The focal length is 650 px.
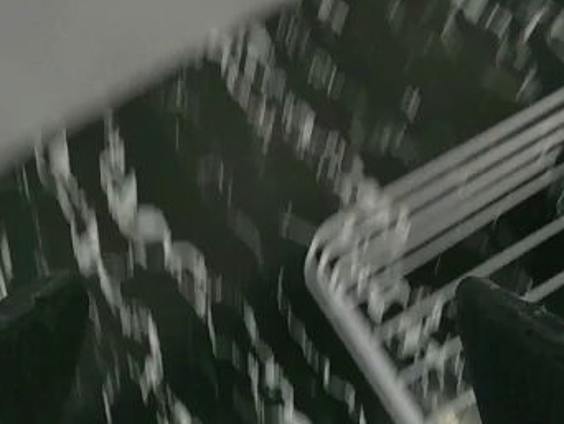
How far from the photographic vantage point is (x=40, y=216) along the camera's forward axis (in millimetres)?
494

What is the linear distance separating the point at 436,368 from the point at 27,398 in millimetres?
379

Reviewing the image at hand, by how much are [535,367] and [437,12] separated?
1.617 feet

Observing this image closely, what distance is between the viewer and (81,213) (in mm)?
494

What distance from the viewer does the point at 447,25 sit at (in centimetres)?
54.6

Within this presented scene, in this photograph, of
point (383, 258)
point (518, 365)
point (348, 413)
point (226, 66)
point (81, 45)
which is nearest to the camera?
point (518, 365)

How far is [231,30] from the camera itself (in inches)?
19.27

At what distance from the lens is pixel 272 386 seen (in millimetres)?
450

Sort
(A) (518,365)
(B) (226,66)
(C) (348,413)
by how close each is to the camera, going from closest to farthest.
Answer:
(A) (518,365) < (C) (348,413) < (B) (226,66)

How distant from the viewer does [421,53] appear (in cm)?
54.2

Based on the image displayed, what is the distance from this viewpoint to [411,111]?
1.722 feet

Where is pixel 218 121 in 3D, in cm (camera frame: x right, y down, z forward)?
(-5.1, -7.3, 51.4)

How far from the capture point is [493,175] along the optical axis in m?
0.499

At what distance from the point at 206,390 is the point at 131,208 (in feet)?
0.489

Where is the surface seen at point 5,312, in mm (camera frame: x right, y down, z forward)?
(-48, 18, 112)

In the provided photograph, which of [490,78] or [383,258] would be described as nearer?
[383,258]

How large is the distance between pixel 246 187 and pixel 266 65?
10.3 centimetres

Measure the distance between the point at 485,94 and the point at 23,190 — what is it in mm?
377

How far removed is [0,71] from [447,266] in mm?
331

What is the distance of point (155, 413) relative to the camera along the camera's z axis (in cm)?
45.1

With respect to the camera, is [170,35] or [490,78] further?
[490,78]

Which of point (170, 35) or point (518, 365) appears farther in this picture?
point (170, 35)

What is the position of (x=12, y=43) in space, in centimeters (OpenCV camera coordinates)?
(-15.8, -9.9, 37.4)
